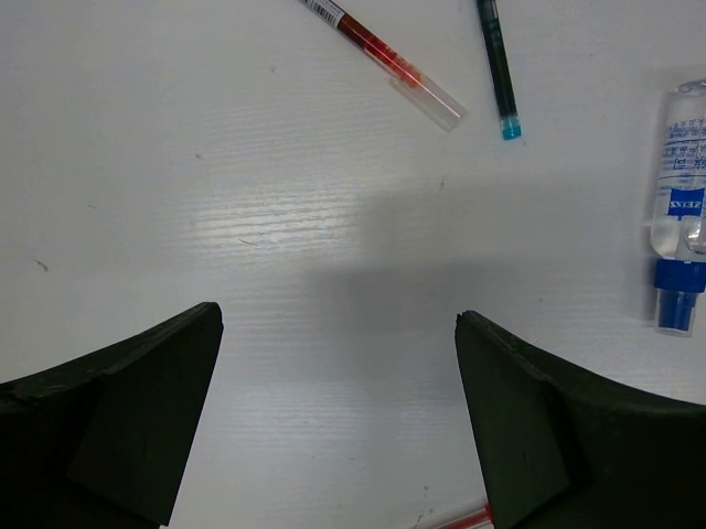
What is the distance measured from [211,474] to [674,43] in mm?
363

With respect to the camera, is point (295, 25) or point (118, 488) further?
point (295, 25)

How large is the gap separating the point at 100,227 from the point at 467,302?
0.719 ft

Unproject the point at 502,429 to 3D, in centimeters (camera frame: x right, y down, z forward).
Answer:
(3.5, 3.8, 10.2)

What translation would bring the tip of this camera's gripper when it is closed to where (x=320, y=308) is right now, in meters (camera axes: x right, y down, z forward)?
(-0.013, 0.006, 0.104)

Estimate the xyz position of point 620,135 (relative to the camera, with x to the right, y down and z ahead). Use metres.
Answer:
(0.148, -0.074, 0.237)

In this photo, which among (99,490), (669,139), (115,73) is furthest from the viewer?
(115,73)

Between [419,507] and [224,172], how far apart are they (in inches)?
9.16

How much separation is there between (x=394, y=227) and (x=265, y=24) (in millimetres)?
134

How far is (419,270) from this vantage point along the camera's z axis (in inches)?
9.80

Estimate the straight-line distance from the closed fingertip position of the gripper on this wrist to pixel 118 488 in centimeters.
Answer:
8.0

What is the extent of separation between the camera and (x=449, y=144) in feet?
0.791

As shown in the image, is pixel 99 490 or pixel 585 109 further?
pixel 585 109

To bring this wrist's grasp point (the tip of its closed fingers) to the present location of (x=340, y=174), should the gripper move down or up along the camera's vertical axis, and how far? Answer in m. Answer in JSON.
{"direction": "up", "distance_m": 0.070}

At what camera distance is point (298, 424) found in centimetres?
26.1

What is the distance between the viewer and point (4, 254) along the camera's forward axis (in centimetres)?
25.8

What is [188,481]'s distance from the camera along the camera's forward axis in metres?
0.268

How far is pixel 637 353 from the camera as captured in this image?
9.77 inches

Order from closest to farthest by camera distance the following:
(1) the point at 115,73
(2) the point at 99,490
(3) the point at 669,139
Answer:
1. (2) the point at 99,490
2. (3) the point at 669,139
3. (1) the point at 115,73

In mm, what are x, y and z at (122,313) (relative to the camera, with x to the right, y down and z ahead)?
(-138, 27, 259)

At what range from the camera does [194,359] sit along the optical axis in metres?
0.129

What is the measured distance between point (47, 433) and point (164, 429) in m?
0.043

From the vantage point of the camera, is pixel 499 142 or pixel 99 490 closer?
pixel 99 490

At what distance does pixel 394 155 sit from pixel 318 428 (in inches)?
6.56

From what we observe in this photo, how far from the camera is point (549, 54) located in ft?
0.768

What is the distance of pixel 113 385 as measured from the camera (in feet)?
0.279

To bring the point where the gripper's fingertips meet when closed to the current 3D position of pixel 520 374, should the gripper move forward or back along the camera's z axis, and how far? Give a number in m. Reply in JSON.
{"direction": "back", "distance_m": 0.058}
